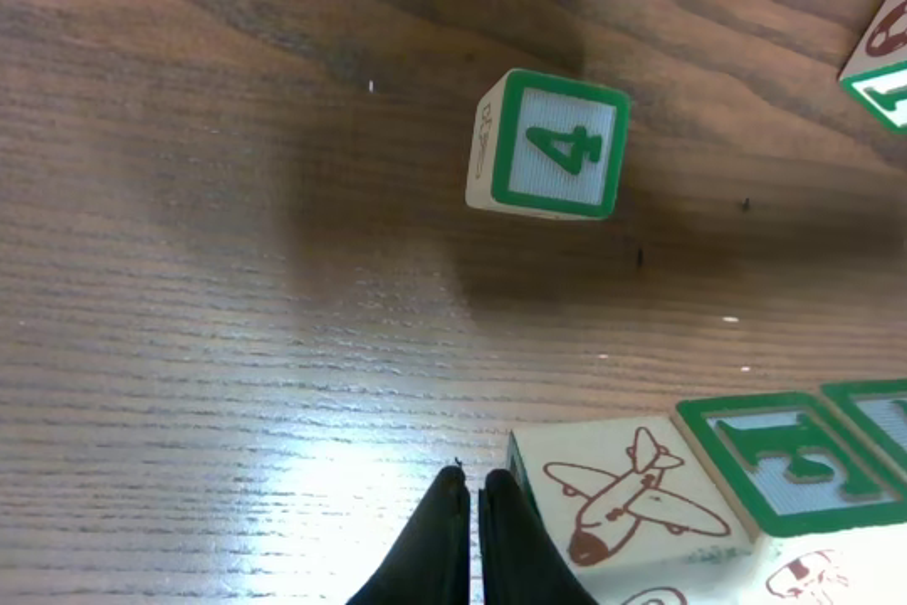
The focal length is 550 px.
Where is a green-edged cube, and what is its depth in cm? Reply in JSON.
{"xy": [550, 123], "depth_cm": 12.1}
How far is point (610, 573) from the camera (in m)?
0.077
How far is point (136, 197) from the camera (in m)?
0.132
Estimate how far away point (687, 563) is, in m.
0.078
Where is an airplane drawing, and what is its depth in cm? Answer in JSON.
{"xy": [629, 503], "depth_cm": 8.5}
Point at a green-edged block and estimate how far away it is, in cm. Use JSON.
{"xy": [812, 481], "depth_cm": 8.7}
